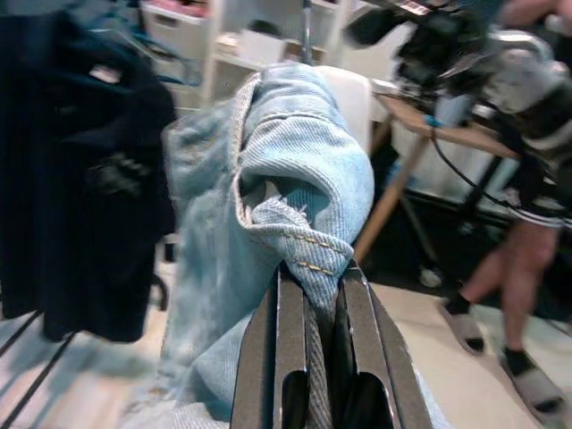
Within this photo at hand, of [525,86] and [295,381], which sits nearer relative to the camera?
[295,381]

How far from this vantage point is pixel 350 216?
9.4cm

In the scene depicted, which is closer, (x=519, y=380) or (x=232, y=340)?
(x=232, y=340)

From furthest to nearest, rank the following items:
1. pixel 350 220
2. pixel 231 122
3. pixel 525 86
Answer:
pixel 525 86
pixel 231 122
pixel 350 220

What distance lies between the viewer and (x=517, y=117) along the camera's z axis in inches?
13.46

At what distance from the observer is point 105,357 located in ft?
3.026

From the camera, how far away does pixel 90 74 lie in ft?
1.937

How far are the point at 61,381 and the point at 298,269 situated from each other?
3.355 feet

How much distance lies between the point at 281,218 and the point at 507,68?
0.317m

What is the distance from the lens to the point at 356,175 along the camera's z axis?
107 millimetres

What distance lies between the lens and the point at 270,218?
97mm

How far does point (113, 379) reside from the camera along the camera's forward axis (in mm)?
888

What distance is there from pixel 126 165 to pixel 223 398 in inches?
24.89

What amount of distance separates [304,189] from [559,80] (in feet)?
1.098

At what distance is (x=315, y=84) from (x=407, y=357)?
116mm

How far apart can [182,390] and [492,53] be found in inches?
13.05

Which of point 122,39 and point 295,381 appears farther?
point 122,39

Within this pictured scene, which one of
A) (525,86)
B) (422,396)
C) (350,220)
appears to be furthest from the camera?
(525,86)

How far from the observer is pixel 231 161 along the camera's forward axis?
127 millimetres

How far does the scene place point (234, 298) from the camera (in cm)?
12.2

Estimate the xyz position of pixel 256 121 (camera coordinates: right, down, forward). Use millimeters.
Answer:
(-11, -32, 128)

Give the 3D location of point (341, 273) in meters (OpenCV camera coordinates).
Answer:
(0.012, 0.013, 0.082)

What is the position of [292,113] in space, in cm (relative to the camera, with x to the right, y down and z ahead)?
(0.1, -3.4, 12.4)
